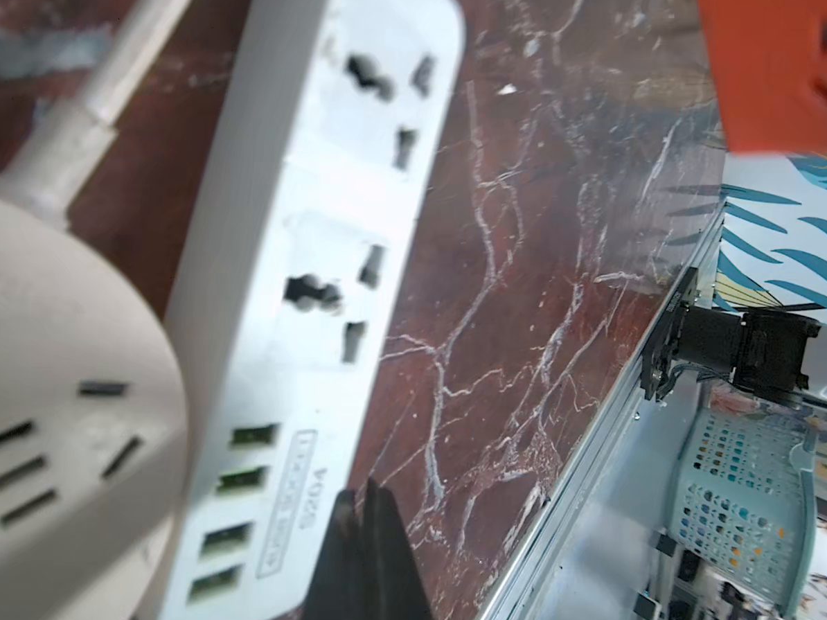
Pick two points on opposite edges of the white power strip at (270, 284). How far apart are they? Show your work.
Actual span ≈ 5.7 cm
Edges: (181, 261), (391, 317)
Apparent span = √((391 - 181)² + (317 - 261)²) = 217 px
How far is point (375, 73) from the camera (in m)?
0.11
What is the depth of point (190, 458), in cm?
9.6
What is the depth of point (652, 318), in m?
0.51
